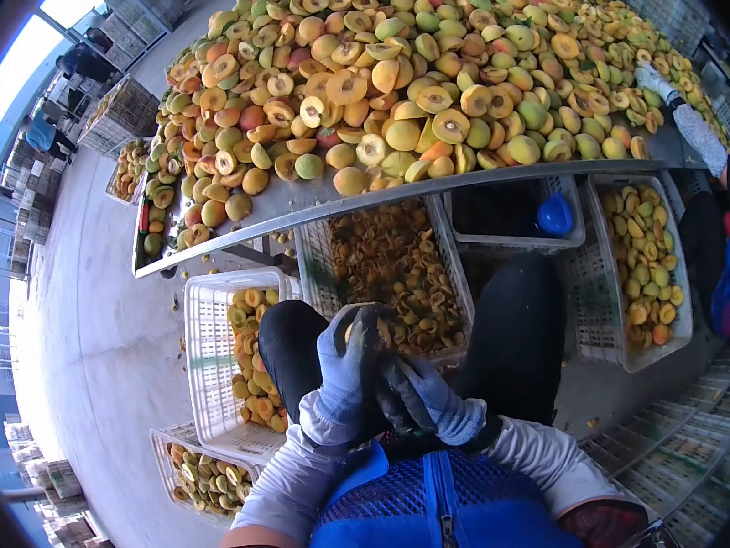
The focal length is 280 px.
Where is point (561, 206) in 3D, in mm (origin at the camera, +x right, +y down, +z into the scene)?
(456, -159, 521)

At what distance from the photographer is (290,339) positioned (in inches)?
17.50

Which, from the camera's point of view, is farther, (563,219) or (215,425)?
(215,425)

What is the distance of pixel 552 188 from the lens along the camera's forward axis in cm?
66.2

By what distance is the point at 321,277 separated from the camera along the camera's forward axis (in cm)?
72.4

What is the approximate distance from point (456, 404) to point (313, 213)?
0.365 meters

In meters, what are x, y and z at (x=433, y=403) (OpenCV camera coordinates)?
(0.069, 0.132, 0.257)

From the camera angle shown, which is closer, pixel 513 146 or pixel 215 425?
pixel 513 146

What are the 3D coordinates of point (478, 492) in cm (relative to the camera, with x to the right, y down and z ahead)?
(10.5, 20.4, 18.7)

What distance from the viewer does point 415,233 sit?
0.836m

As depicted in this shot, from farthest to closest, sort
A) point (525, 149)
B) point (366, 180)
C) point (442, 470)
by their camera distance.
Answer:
point (366, 180) > point (525, 149) > point (442, 470)

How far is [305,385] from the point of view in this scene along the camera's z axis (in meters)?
0.426

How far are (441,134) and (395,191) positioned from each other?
12.6cm

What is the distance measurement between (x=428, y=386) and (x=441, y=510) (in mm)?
132

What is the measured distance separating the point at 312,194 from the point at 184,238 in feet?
1.043

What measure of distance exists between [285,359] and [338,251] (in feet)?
1.613

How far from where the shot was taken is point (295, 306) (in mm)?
469

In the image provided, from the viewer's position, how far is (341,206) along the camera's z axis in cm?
45.8

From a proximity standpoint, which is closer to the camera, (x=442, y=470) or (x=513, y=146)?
(x=442, y=470)

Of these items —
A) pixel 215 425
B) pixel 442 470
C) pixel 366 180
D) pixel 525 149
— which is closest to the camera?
pixel 442 470

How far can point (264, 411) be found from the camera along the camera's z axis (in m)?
0.827

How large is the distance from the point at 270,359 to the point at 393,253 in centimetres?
49.1

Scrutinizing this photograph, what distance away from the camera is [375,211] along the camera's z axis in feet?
2.977
